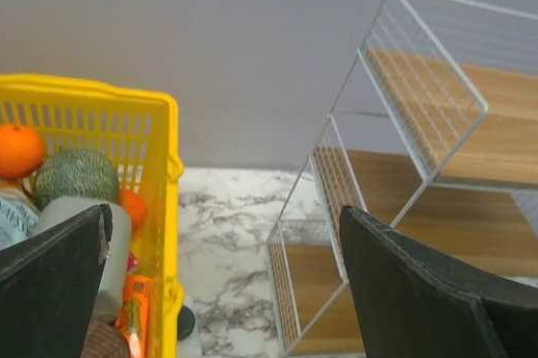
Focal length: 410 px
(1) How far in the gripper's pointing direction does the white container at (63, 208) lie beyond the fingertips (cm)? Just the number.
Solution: 16.5
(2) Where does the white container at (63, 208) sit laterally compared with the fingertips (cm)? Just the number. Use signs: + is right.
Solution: -18.8
